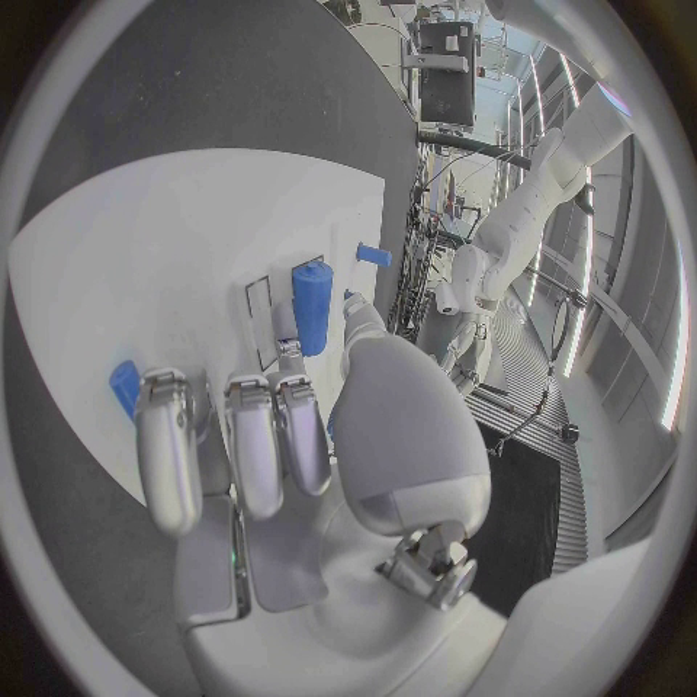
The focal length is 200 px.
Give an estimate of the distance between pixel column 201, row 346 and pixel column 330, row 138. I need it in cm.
17.9cm
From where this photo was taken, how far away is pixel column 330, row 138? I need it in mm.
144mm
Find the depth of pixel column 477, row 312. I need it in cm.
31.5cm
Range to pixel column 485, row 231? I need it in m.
0.312m
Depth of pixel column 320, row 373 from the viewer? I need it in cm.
24.3cm
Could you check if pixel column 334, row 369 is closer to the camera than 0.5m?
Yes
